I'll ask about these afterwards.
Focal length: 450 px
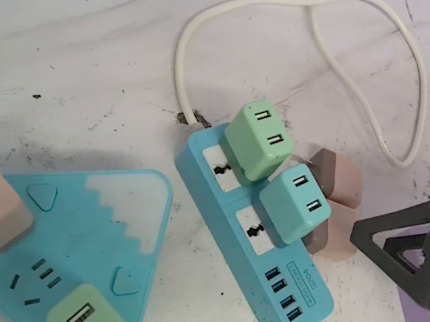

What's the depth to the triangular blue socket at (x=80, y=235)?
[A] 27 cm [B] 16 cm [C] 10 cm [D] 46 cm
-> [A]
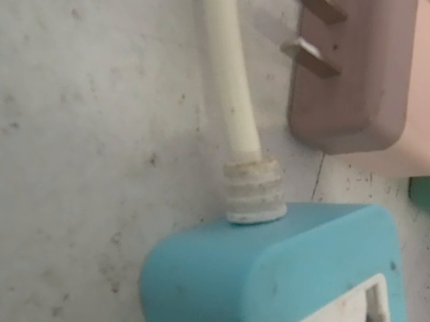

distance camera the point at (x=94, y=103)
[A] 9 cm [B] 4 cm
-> [A]
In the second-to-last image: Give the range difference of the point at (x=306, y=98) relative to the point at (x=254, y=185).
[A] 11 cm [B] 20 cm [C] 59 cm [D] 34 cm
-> [A]
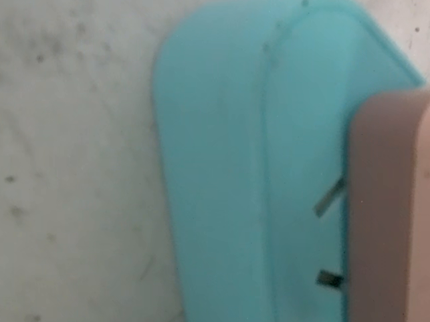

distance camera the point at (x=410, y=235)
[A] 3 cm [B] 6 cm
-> [B]
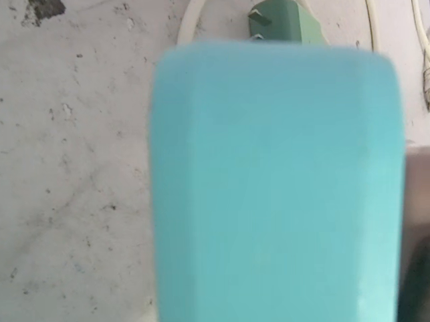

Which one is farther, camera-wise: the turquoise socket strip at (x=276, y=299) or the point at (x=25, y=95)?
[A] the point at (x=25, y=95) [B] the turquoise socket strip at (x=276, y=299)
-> [A]
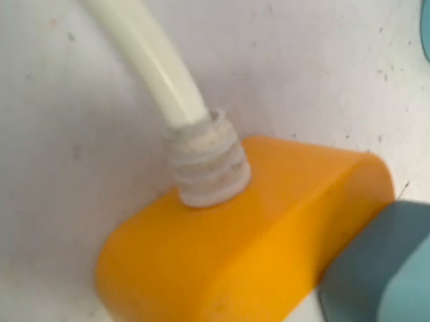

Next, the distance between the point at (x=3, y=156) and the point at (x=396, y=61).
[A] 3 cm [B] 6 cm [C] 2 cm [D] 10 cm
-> [D]
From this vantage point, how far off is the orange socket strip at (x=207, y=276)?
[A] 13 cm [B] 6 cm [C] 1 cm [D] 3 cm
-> [B]
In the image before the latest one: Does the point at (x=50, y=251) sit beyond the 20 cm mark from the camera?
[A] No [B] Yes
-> [A]
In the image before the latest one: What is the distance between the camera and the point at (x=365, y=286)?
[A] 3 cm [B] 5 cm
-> [B]
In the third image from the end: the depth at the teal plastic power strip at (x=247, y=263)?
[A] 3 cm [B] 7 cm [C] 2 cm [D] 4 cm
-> [B]
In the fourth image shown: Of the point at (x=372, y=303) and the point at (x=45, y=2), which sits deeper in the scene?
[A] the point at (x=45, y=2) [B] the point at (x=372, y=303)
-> [A]
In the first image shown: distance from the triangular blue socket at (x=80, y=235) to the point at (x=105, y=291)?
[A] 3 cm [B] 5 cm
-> [A]
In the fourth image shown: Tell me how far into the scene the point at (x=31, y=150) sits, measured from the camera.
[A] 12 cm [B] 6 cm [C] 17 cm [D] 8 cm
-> [C]
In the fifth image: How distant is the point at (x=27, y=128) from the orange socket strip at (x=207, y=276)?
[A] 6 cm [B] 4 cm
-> [B]
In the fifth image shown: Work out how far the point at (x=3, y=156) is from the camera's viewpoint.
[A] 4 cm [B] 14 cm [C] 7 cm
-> [C]
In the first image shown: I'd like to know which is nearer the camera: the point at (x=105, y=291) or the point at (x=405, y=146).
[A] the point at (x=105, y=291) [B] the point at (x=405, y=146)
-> [A]
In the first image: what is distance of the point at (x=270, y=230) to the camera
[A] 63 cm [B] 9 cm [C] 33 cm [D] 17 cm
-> [C]
